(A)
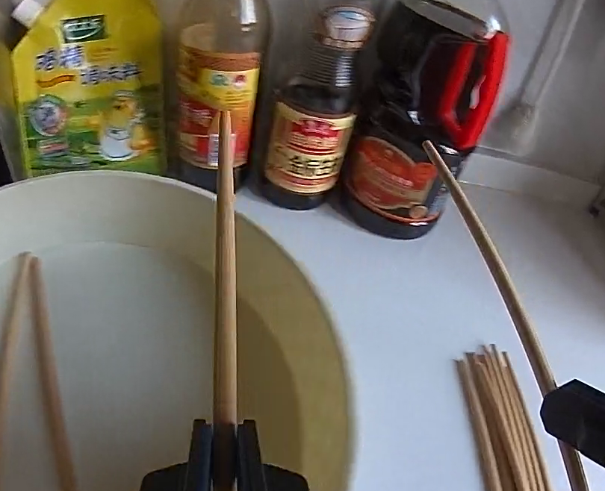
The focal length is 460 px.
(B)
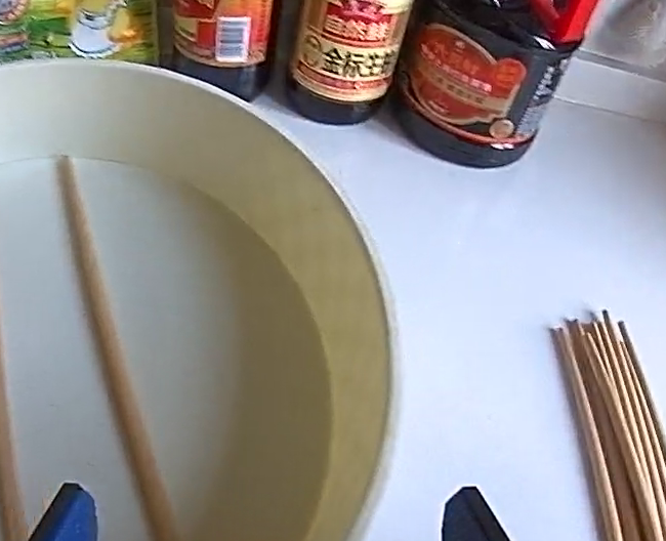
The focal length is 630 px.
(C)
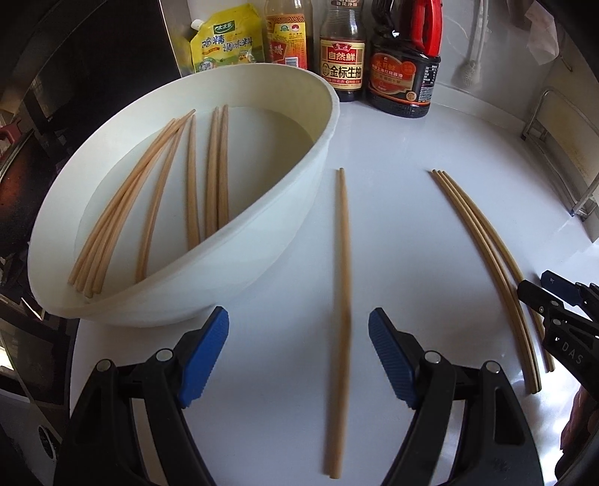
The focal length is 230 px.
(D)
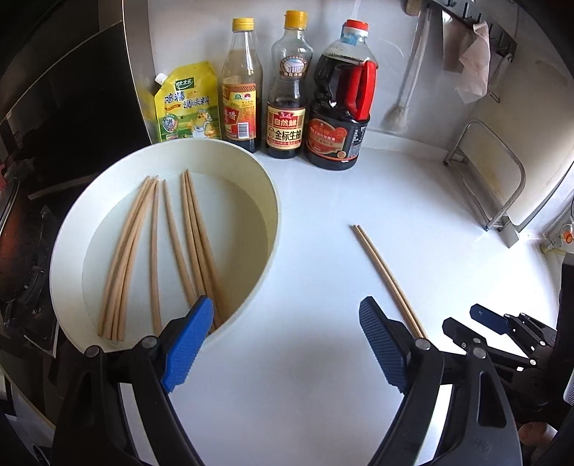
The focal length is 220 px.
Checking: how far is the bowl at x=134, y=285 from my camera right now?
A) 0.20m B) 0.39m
A)
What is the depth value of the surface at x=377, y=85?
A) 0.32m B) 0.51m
A)
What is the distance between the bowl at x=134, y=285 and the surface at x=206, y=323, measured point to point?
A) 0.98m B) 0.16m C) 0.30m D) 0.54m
B)
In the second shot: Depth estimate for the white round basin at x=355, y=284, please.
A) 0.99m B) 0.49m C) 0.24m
C)
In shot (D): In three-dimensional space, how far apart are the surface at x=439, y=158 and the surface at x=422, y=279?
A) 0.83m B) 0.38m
B)
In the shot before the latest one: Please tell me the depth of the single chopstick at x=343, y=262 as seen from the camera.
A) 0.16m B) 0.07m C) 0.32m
A)
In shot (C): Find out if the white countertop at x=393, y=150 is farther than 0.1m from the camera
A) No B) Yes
B)
